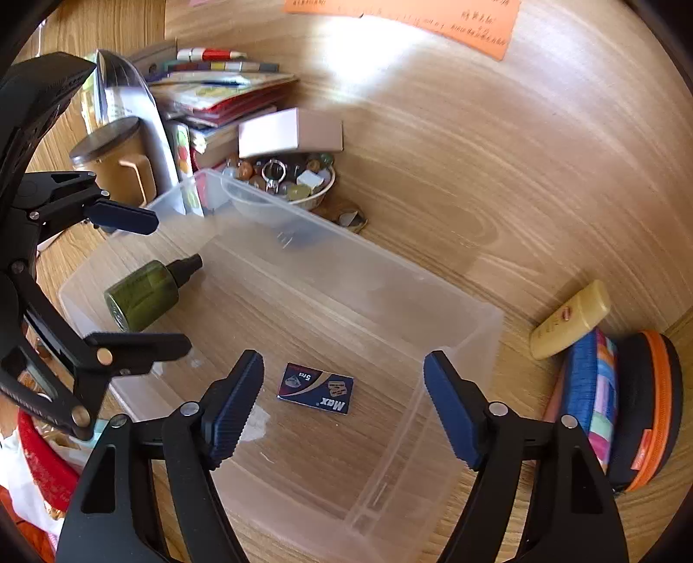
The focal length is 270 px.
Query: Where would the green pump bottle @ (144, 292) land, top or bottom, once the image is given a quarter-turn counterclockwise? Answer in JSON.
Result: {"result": "bottom"}
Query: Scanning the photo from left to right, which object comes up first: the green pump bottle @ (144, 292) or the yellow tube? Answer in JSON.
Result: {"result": "the green pump bottle"}
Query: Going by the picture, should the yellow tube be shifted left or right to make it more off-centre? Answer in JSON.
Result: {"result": "right"}
